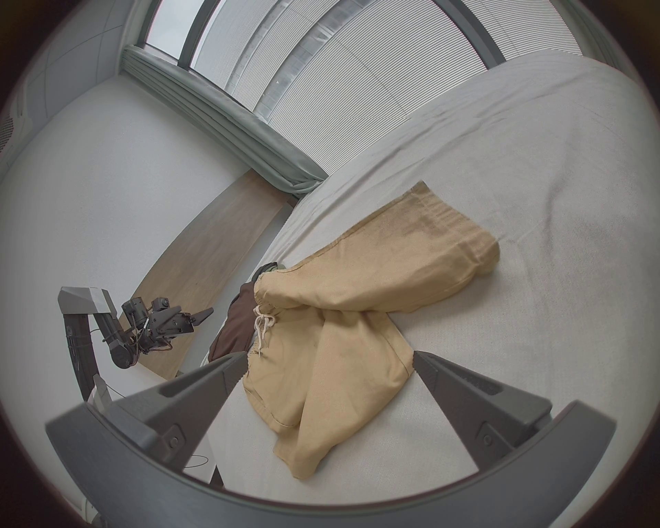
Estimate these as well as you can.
**Question:** What depth does the camera see the surface at x=241, y=406 at (centimeters)? Leave out the unit.
**Answer:** 27.8

**Question:** Along the camera's depth axis, how much farther is the surface at x=324, y=126 than the surface at x=288, y=278 (centimeters)? Leave out the unit.
**Answer:** 63.0

**Question:** Which one's further back, the surface at x=213, y=146 or the surface at x=472, y=185?
**Answer:** surface at x=213, y=146

**Question:** Looking at this photo, what's the depth of the surface at x=292, y=211 (centimeters)? Leave out the unit.
**Answer:** 134.3

**Question:** If I'm looking through this camera, how far away is the surface at x=200, y=191 (centimeters)? Leave out the unit.
**Answer:** 95.9

**Question:** Determine the distance from the surface at x=472, y=185 to the surface at x=241, y=406. Measure in centimeters. Leave out the unit.
**Answer:** 55.4

